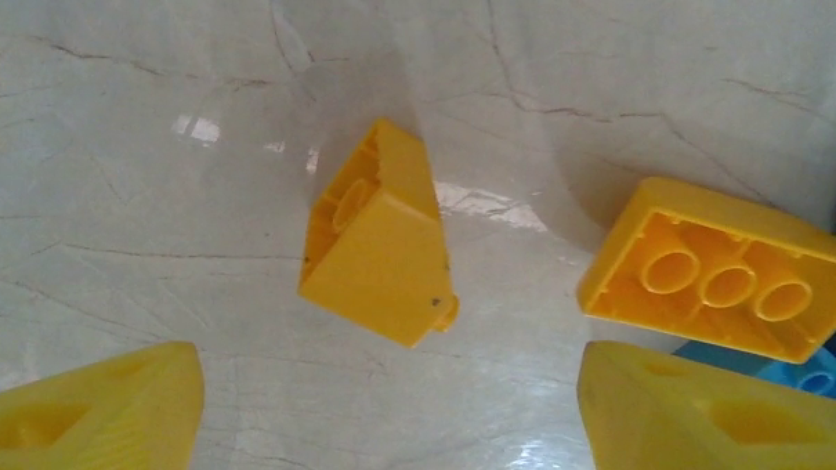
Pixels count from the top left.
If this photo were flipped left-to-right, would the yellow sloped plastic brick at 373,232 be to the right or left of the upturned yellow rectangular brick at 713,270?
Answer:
Right.
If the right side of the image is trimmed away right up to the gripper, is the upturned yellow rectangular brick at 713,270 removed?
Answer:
Yes.
